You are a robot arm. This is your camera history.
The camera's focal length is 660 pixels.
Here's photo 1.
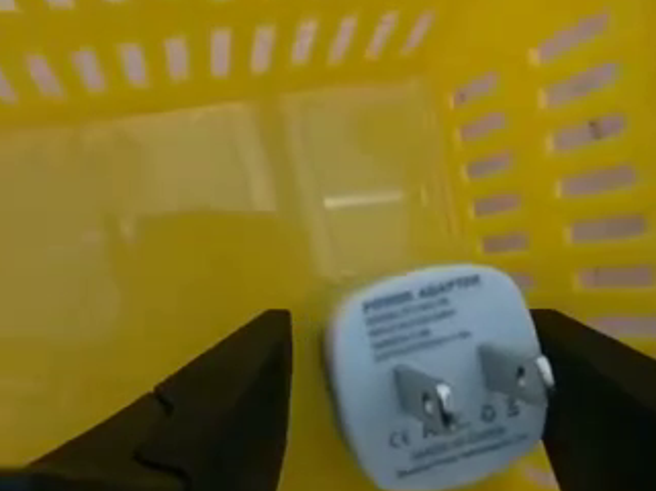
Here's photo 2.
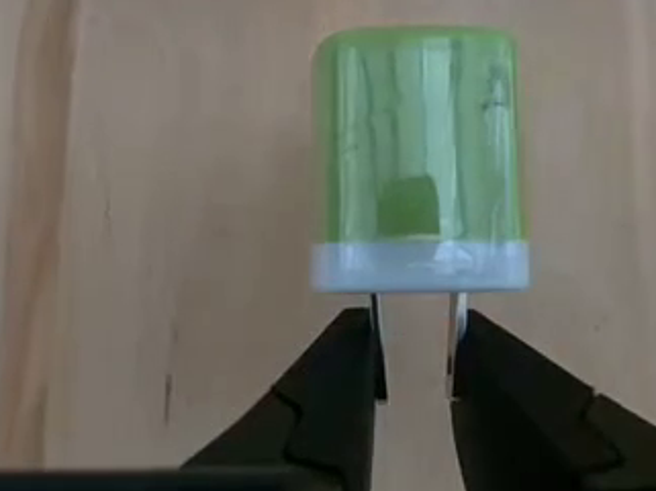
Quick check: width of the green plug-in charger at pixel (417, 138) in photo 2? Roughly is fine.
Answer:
2 centimetres
